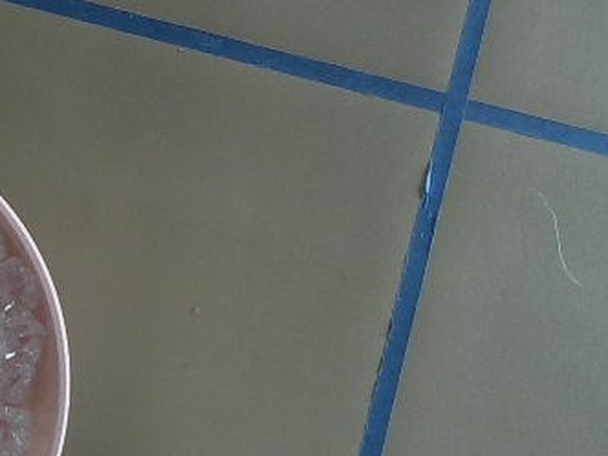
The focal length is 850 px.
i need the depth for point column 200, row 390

0.404 m

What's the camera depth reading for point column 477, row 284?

0.419 m

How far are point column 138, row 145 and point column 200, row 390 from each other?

0.120 m

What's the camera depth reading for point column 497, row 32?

0.421 m

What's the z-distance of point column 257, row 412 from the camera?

0.407 m

